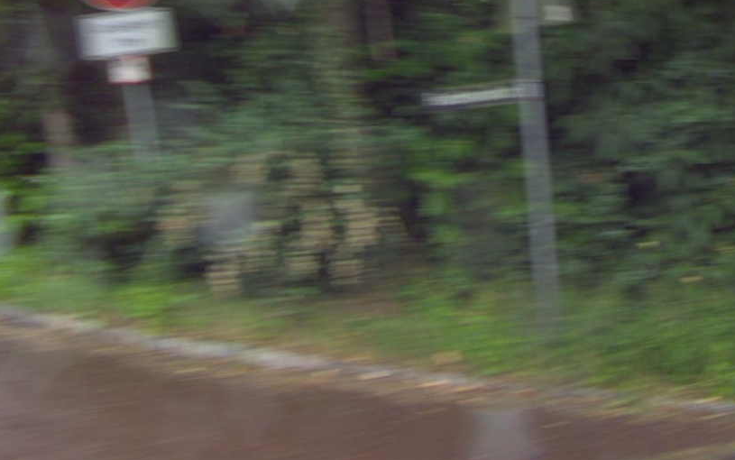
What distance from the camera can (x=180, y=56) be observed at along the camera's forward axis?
7.37 m

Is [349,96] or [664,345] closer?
[664,345]

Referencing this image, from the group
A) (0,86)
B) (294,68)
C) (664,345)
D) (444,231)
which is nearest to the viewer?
(664,345)

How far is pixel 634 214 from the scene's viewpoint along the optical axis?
7427mm

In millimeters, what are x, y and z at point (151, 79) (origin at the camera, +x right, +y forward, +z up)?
(-2118, 8543, 1412)

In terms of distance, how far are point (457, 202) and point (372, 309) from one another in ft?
4.17

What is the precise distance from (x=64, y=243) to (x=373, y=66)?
2877mm

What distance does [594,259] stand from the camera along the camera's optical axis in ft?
23.1

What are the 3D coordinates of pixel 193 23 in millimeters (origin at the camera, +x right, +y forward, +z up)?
(-1516, 7544, 1724)

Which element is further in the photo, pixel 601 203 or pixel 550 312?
pixel 601 203

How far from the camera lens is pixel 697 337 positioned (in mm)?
6123

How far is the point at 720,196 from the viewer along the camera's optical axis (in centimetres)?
677

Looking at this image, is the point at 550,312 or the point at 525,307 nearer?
the point at 550,312

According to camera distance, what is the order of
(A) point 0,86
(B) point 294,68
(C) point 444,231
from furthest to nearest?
1. (A) point 0,86
2. (B) point 294,68
3. (C) point 444,231

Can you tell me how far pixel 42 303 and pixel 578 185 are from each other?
4214 millimetres

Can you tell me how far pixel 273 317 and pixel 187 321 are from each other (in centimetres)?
62

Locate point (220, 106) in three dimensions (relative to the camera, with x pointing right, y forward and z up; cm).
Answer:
(-133, 790, 107)

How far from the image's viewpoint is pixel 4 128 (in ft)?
28.2

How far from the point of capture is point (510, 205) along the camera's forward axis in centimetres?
679

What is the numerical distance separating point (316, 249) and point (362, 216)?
423 millimetres

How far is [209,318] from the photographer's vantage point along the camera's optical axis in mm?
6299

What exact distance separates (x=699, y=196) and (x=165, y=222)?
4.06 m

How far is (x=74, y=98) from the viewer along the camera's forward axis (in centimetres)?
902
